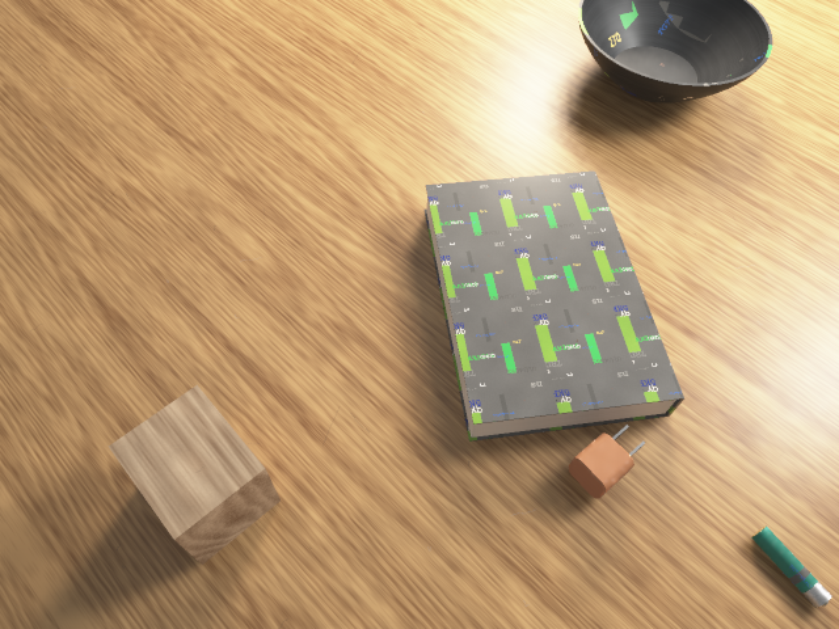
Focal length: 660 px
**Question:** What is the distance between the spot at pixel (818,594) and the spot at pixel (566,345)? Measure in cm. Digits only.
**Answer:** 18.3

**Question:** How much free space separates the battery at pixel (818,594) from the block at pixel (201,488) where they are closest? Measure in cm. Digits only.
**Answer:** 26.2

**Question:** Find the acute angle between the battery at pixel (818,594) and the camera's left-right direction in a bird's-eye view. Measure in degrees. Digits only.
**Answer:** 56

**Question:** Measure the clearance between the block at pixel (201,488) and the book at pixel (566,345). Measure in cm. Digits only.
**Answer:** 11.4

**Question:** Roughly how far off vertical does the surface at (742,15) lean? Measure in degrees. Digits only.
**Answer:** 27

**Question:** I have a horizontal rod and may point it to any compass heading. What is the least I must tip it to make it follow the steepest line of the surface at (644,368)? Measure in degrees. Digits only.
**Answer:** 0

